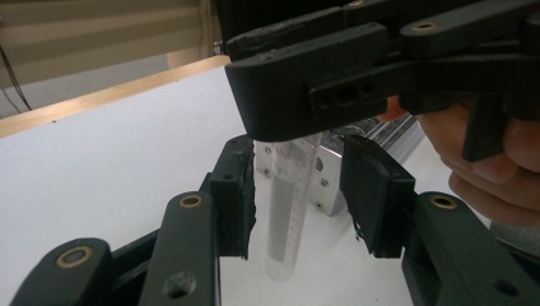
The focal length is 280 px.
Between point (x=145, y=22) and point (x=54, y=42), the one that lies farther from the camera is point (x=145, y=22).
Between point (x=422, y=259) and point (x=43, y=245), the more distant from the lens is point (x=43, y=245).
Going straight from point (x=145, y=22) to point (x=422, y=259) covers 175.1 cm.
